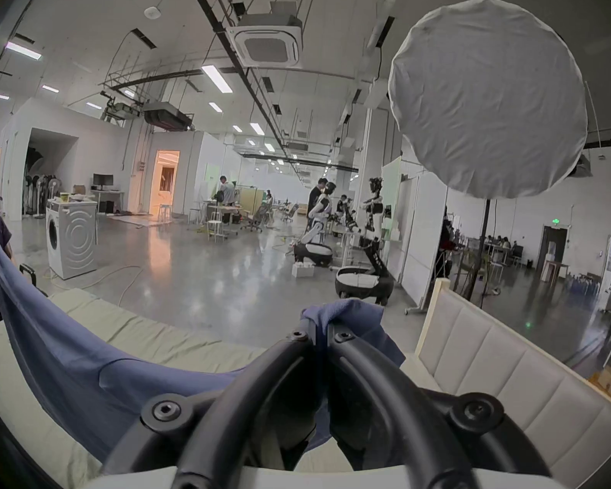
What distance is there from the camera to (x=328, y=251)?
155.46 inches

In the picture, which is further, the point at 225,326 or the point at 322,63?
the point at 322,63

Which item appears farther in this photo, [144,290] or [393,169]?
[393,169]

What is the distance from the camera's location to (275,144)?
23.264 ft

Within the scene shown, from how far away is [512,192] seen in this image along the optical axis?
1.986ft

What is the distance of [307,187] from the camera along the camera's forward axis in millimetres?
6984

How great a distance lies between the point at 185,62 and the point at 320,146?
520.8 cm

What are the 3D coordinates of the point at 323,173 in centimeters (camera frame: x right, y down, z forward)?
(56.4, -233.1, 688.7)

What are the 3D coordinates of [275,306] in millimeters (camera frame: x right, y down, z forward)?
(-332, 681, 2352)

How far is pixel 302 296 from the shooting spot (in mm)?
2661

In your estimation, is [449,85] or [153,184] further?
[153,184]

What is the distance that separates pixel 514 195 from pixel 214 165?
7.92 m

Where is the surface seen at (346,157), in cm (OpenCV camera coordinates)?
(135.6, -289.1, 682.6)

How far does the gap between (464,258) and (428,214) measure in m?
2.02

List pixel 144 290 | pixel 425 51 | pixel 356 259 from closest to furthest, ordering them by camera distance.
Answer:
pixel 425 51 → pixel 144 290 → pixel 356 259

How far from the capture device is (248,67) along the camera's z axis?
3.55 meters

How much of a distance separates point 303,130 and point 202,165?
3.81 m

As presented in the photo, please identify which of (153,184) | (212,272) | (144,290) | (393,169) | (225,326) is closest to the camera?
(225,326)

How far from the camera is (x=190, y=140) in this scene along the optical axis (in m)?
6.01

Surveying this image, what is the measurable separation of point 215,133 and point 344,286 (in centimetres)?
734.6

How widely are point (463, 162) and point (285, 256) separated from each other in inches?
150.19

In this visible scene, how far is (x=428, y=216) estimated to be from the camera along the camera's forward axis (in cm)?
246.3

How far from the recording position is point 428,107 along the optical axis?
641 millimetres
